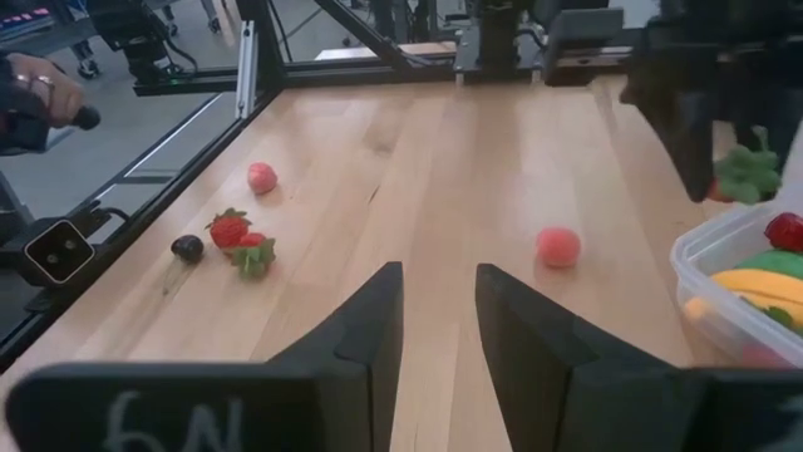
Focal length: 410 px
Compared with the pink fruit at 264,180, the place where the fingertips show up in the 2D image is lower.
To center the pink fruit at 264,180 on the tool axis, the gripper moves 15.7 cm to the left and 5.3 cm down.
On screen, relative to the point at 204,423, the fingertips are higher.
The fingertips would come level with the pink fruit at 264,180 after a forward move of 33.1 cm.
